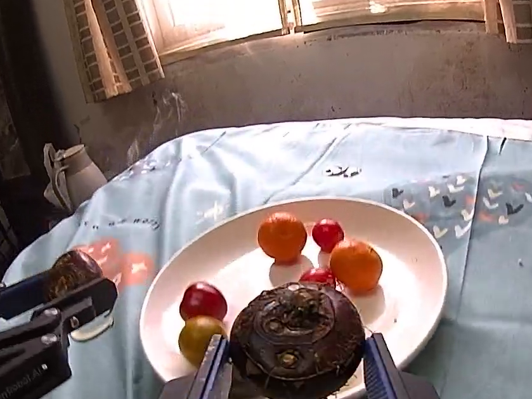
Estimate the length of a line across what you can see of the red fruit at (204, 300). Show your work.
Real size ~ 3.7 cm
Edges: (180, 301), (225, 300)
Size in the image = sqrt((225 - 180)**2 + (301 - 300)**2) = 45 px
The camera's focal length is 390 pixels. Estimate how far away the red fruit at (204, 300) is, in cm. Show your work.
Depth = focal length * real size / size in the image = 390 * 3.7 / 45 = 32.1 cm
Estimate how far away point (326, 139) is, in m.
0.619
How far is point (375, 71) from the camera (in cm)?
101.2
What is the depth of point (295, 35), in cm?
101.2
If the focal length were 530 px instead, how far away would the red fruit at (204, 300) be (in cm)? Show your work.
Depth = focal length * real size / size in the image = 530 * 3.7 / 45 = 43.6 cm
